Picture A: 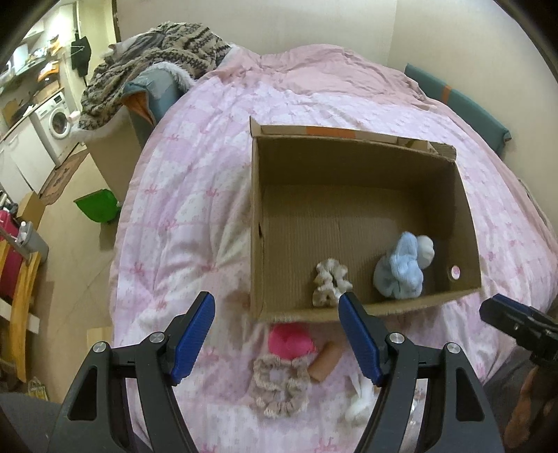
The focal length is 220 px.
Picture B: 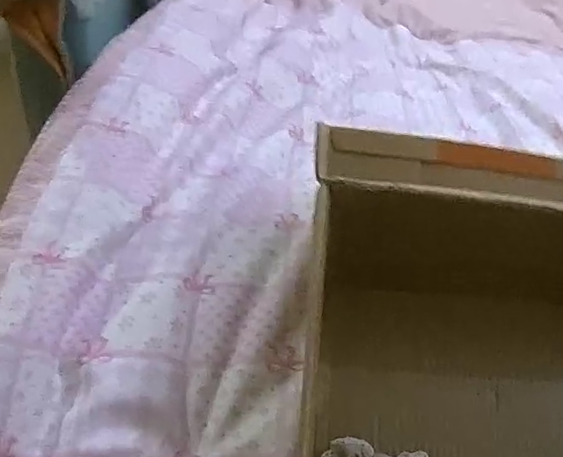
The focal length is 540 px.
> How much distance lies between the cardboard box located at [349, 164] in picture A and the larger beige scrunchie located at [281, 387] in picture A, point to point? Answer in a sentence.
They're about 27.9 centimetres apart.
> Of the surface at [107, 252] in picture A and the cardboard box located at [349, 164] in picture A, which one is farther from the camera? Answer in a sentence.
The farther one is the surface at [107, 252] in picture A.
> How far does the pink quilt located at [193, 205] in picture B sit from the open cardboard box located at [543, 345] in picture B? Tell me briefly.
Somewhere around 27.7 centimetres.
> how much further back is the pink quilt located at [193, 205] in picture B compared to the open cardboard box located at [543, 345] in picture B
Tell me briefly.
12.6 centimetres, approximately.
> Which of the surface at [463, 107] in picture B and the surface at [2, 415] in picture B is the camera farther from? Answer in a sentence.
I'd go with the surface at [463, 107] in picture B.
